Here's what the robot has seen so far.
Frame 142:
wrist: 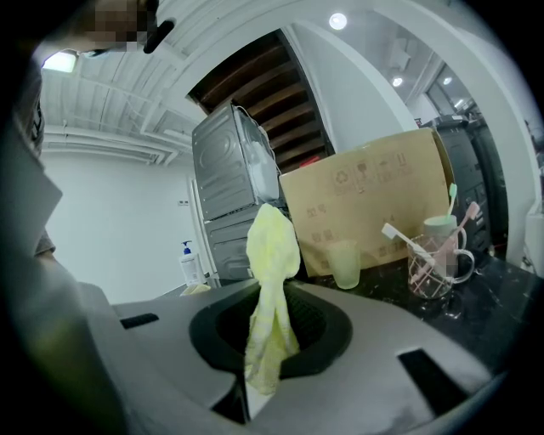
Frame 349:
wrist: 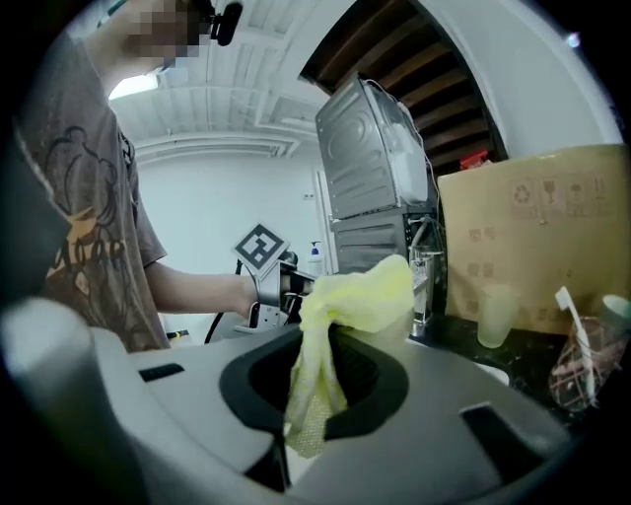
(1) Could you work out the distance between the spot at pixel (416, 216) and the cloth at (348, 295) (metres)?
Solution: 0.71 m
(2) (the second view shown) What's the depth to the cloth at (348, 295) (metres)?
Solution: 0.09 m
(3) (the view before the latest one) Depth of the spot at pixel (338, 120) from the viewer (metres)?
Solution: 1.09 m
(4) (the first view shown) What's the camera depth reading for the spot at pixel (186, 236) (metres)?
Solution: 2.02 m
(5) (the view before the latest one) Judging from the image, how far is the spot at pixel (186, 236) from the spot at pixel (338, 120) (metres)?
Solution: 2.80 m
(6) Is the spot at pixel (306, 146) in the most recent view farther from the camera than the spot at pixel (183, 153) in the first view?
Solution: yes
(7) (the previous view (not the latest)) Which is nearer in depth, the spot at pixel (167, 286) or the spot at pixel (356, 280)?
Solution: the spot at pixel (356, 280)
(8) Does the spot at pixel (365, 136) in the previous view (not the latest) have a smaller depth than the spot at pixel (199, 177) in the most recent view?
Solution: yes
